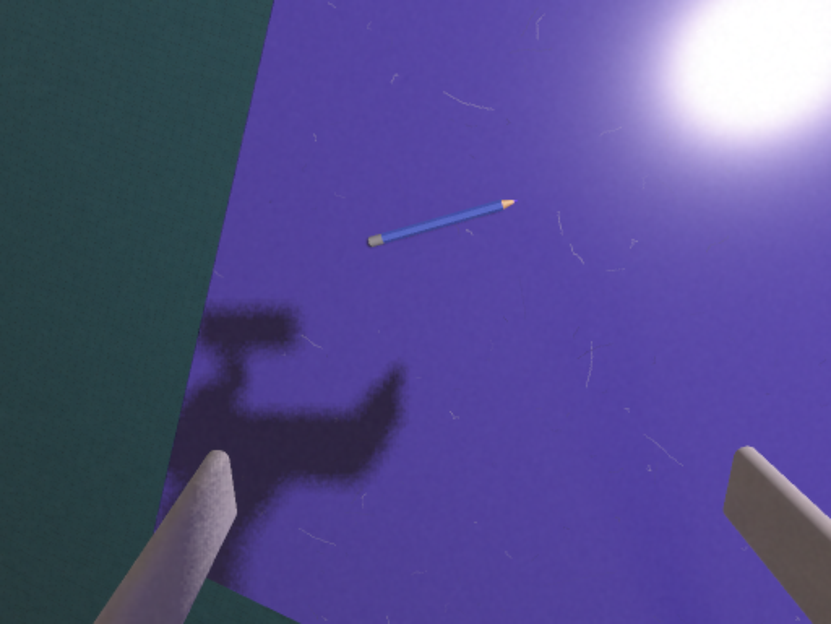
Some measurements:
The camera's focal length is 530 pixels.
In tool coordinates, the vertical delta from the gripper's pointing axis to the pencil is 0.3 in up.
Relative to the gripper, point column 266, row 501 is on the left.
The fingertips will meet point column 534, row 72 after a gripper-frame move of 2.3 in to the right, 3.9 in up and 10.5 in forward.
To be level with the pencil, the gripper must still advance 10.4 in.
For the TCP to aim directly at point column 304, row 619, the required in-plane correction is 4.4 in to the left and 13.4 in down.
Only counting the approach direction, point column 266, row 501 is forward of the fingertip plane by 11.2 in.
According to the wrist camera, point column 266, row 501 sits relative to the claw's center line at 8.9 in down.
